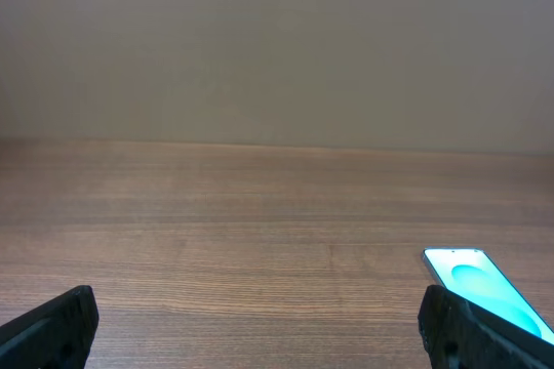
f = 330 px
To bring the tool in line with the phone, nudge it right.
To be level with the phone, the gripper must still advance 20.4 centimeters.
